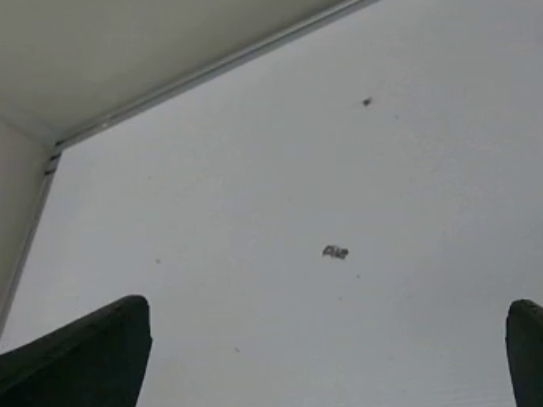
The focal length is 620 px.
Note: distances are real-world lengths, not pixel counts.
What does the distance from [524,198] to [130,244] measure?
488 mm

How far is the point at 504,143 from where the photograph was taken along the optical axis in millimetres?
500

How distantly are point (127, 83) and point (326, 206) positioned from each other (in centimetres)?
47.6

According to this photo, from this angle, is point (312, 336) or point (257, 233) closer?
point (312, 336)

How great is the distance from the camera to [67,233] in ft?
2.944

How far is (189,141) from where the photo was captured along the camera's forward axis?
0.812 meters

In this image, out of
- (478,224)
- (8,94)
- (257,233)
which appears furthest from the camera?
(8,94)

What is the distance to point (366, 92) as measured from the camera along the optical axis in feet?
2.104

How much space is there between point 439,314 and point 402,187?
131 millimetres

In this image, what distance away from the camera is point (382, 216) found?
54.8 cm

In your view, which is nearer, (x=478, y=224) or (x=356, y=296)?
(x=478, y=224)

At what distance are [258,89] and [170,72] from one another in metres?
0.205

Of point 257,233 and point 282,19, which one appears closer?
point 257,233

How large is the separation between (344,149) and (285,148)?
0.083m

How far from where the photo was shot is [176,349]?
0.640m

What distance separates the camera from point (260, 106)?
75.0cm

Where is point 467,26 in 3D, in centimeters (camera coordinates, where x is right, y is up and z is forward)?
(19.1, 17.3, 59.4)

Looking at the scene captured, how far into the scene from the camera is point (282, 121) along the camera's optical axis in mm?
708

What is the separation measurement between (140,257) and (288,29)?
0.336m

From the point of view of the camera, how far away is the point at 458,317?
453mm

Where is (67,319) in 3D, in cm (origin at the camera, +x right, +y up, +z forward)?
(-24.9, -14.3, 79.4)

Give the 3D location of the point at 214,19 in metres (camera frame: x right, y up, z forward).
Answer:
(-0.071, 0.235, 0.822)

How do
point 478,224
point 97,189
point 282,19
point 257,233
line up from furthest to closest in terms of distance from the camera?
point 97,189 → point 282,19 → point 257,233 → point 478,224
